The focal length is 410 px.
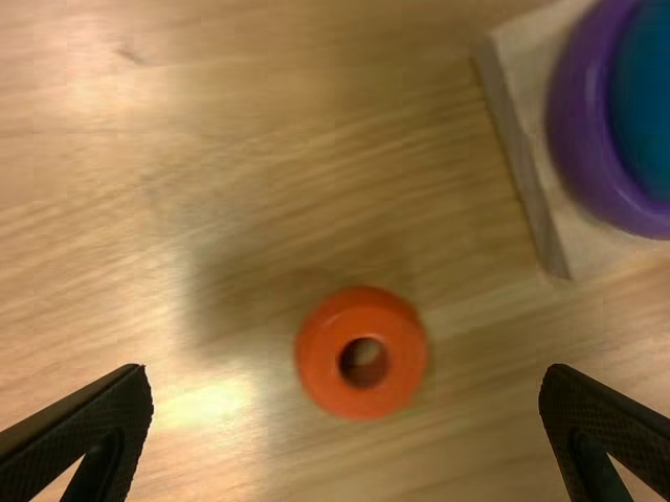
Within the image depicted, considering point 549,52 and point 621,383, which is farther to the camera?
point 621,383

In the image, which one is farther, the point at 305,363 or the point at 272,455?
the point at 272,455

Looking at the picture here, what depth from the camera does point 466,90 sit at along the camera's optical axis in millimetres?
140

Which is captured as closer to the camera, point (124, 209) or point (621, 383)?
point (124, 209)

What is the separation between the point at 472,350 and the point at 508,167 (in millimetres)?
67

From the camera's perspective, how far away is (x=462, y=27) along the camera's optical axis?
13.7cm

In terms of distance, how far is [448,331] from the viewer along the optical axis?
14.9 cm

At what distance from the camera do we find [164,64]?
129mm

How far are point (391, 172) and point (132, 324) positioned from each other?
10.2 centimetres

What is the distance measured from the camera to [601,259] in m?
0.131

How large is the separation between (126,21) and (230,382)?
0.123m

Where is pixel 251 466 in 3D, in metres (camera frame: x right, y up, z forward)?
(-0.031, -0.079, 0.147)

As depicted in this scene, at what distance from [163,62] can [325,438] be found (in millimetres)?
140

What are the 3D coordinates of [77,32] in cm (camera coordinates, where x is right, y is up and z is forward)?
(-8.1, 6.7, 12.6)

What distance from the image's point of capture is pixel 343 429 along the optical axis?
0.149 m

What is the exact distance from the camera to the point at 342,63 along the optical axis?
0.442 ft

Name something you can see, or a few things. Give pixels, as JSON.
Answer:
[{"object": "orange ring", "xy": [321, 364]}]

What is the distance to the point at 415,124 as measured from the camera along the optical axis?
0.139 meters
